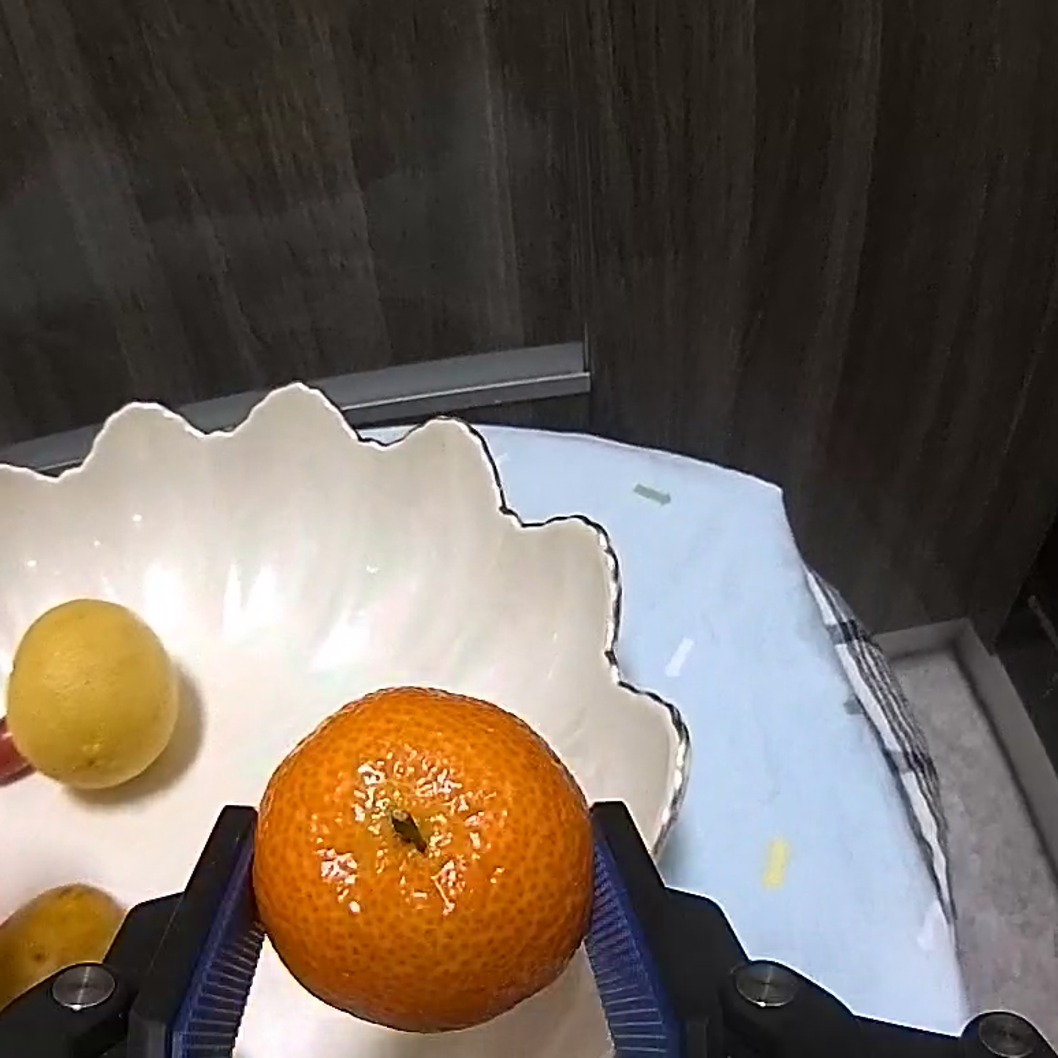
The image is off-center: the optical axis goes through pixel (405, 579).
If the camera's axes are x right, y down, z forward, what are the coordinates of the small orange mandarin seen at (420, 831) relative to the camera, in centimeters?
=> (0.0, 2.6, 9.5)
